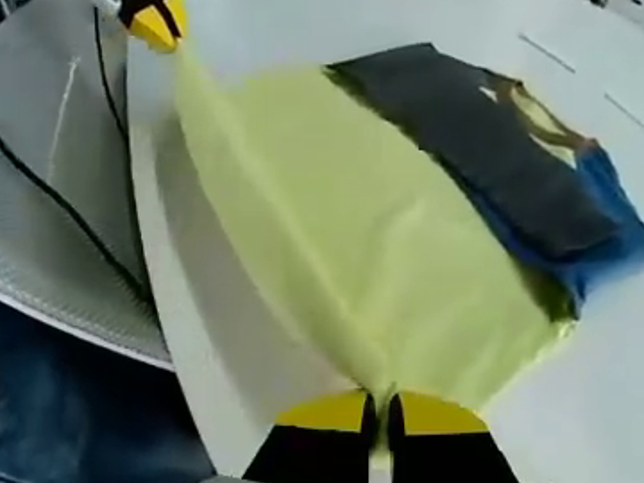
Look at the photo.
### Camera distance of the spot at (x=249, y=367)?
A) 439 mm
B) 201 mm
B)

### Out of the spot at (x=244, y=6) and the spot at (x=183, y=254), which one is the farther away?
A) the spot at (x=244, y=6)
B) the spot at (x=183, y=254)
A)

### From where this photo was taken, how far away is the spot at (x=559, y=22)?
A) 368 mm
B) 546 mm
B)

